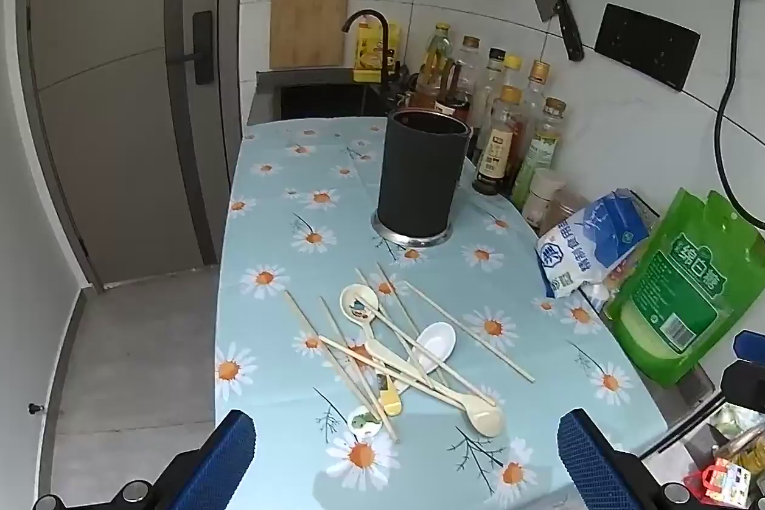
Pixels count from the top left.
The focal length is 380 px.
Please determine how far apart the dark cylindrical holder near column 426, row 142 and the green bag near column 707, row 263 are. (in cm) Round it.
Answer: 35
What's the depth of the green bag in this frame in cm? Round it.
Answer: 32
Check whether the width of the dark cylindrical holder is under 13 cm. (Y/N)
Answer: Y
